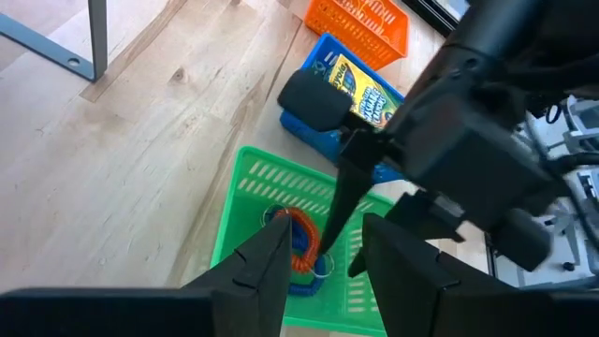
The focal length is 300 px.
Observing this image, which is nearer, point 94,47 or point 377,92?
point 94,47

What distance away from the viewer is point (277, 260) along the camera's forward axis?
2.86 inches

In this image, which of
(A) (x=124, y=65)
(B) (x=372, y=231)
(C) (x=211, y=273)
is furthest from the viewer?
(A) (x=124, y=65)

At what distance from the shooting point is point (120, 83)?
0.249 meters

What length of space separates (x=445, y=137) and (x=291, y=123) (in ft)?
0.631

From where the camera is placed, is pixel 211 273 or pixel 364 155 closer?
pixel 211 273

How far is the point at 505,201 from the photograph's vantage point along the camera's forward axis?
0.130 m

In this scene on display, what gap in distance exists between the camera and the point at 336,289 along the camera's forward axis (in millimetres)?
275

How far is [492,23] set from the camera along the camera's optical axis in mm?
169

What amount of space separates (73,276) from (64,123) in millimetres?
109

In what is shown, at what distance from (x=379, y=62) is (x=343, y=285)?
1.002 ft

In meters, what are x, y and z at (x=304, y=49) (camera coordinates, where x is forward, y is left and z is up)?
(0.394, -0.003, 0.159)

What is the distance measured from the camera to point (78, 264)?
0.189 meters

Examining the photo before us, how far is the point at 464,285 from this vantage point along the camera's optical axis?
5.8 centimetres

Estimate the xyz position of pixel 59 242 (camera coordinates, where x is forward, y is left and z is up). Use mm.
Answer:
(188, 152, -45)

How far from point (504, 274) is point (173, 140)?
0.454m

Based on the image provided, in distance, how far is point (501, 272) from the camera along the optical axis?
415mm

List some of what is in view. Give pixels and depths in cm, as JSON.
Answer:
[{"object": "yellow-green crayon box", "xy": [364, 93], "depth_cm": 32.9}]
